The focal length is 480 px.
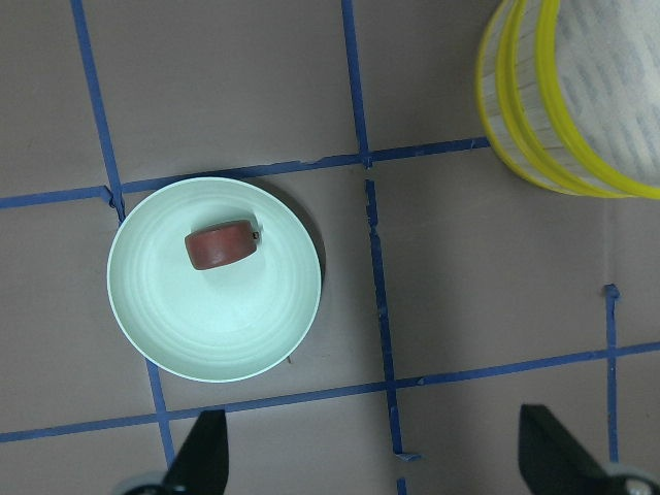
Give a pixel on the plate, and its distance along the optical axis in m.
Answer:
(216, 336), 0.485 m

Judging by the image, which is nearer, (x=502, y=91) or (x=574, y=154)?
(x=574, y=154)

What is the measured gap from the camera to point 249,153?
1.503 feet

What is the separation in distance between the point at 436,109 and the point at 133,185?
0.986 feet

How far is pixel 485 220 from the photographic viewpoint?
482mm

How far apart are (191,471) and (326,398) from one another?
409 millimetres

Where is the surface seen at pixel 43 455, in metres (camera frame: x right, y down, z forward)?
(-0.307, 0.221, 0.502)

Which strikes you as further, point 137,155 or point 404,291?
point 404,291

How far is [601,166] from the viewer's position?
34.8cm

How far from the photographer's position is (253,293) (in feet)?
1.576

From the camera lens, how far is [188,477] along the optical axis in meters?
0.112

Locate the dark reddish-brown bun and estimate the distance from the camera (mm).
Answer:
(220, 245), 427 mm

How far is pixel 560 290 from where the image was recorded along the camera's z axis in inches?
19.65

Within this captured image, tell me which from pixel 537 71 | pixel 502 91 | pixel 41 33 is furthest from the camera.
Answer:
pixel 41 33

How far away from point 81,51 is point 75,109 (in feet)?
0.174

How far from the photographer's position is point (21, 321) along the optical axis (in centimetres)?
47.5

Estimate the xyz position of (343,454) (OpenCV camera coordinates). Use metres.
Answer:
(0.010, 0.226, 0.520)

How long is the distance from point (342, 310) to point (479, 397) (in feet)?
0.586

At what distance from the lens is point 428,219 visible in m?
0.479
